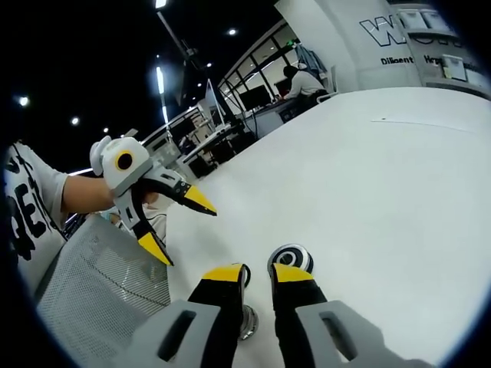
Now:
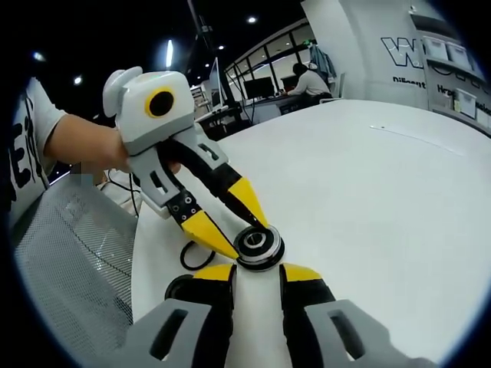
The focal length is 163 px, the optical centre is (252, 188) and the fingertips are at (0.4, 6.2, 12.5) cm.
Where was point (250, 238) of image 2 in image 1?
[282, 259]
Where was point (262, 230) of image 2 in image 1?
[290, 249]
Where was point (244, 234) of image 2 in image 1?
[275, 256]
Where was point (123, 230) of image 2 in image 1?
[147, 260]
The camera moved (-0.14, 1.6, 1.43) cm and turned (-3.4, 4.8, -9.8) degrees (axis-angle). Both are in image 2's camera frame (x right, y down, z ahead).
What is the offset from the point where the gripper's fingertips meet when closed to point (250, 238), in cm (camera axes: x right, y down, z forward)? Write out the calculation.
Same point in image 1: (282, 259)
Lens distortion: too large to triangulate
Depth ≈ 13.3 cm
Right of the camera ≈ -0.2 cm
Down from the camera ≈ 4.3 cm
From the fingertips = (right, down, depth) − fingertips = (-0.2, 4.3, 13.3) − (0.4, 6.2, 12.5) = (-0.6, -1.9, 0.8) cm
Between the fingers? no
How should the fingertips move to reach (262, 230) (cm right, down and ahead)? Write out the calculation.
Same point in image 1: (290, 249)
Lens distortion: too large to triangulate
Depth ≈ 13.5 cm
Right of the camera = (x − centre x) × depth / focal length = (262 − 252) × 13.5 / 163 = 0.8 cm
Down from the camera = (y − centre y) × depth / focal length = (230 − 188) × 13.5 / 163 = 3.5 cm
From the fingertips = (right, down, depth) − fingertips = (0.8, 3.5, 13.5) − (0.4, 6.2, 12.5) = (0.4, -2.7, 1.0) cm
Between the fingers? no
